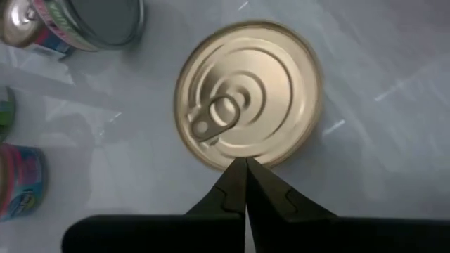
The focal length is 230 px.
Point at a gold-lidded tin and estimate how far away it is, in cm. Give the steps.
Location: (247, 94)
Edge pixels: (173, 101), (320, 89)
Apparent span = √((320 − 173)² + (101 − 89)²) = 147 px
Physical span ≈ 8.3 cm
Distance from the camera = focal length × physical span ÷ apparent span = 230 × 8.3 ÷ 147 = 13.0 cm
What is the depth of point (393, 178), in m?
0.129
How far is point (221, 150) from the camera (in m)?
0.126
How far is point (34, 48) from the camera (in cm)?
24.6
